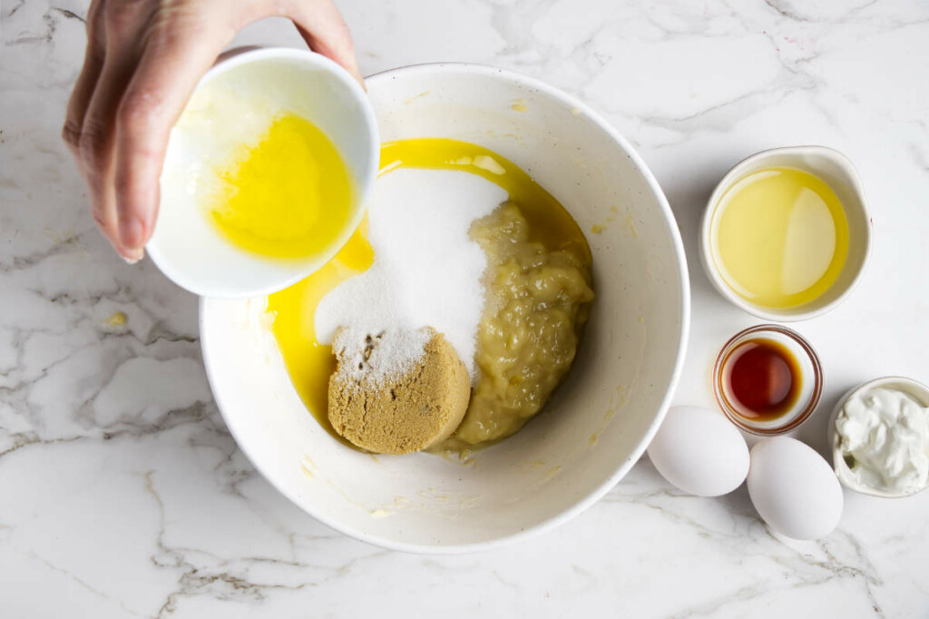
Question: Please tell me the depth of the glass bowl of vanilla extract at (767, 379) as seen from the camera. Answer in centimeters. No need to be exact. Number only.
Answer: 46

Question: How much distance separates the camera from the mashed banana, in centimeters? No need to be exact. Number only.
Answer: 42

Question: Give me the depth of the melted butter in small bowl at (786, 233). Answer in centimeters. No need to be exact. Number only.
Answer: 46

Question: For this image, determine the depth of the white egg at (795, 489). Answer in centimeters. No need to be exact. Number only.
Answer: 43

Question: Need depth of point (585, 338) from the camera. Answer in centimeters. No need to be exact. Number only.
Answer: 45

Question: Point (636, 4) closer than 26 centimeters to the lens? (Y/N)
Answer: N

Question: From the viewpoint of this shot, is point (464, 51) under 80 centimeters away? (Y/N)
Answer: Y

